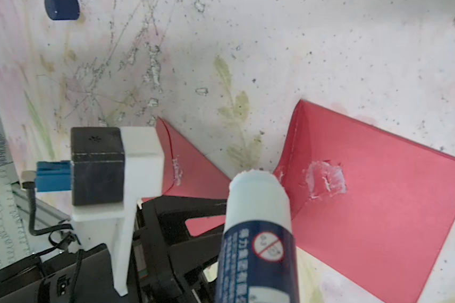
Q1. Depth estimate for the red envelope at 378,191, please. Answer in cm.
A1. About 22.8 cm.

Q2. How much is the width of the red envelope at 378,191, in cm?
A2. About 11.9 cm.

